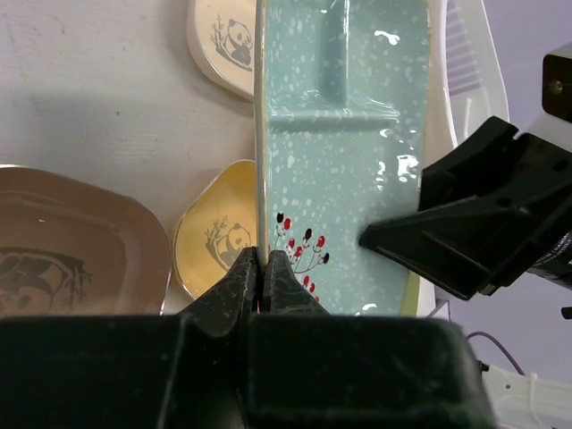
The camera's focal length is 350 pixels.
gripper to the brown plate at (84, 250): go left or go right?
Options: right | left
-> left
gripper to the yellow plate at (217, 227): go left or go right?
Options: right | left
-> left
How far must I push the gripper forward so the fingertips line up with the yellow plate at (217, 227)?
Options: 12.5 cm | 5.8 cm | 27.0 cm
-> 12.5 cm
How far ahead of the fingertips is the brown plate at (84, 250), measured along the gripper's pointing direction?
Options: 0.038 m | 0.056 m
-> 0.056 m
